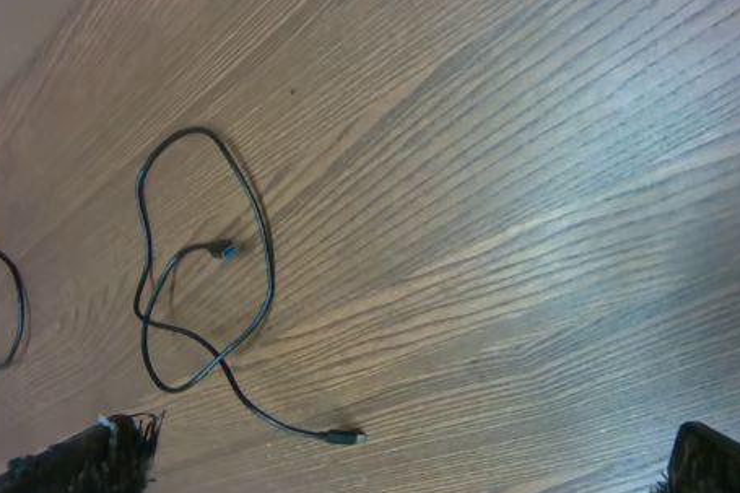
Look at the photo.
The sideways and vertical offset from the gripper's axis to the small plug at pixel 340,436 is 2.5 inches left and 9.5 inches down.
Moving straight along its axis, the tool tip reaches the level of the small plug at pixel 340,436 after 10.0 inches.
